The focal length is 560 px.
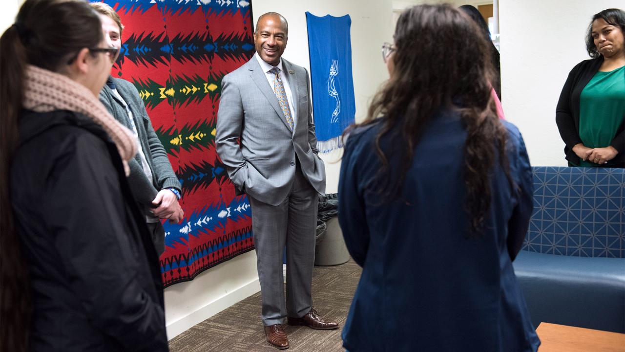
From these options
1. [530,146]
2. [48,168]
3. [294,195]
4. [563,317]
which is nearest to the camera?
[48,168]

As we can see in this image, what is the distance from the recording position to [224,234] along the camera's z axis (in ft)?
11.6

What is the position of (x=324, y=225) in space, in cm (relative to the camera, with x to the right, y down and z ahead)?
(9, 36, 415)

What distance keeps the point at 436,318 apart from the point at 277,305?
1.85 metres

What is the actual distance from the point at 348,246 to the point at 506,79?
8.80ft

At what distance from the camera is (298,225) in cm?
319

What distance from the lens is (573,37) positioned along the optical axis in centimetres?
348

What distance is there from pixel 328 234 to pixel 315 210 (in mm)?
1154

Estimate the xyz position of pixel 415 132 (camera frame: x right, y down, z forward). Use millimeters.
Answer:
(226, -94, 1234)

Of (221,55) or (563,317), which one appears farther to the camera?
(221,55)

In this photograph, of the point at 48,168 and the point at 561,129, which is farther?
the point at 561,129

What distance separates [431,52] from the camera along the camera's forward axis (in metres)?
1.23

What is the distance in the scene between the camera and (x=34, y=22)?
114cm

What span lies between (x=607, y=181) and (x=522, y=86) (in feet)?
3.32

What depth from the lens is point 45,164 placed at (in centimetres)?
110

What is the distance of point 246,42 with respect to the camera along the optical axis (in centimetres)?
368

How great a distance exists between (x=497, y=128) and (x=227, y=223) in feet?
8.30

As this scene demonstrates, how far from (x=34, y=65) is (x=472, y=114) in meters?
0.92

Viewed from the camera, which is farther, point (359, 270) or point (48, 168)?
point (359, 270)

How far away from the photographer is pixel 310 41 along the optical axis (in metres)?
4.47

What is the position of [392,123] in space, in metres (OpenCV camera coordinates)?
(0.18, -0.12, 1.27)

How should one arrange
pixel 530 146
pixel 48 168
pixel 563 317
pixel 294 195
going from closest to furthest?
pixel 48 168 → pixel 563 317 → pixel 294 195 → pixel 530 146

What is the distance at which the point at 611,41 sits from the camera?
117 inches
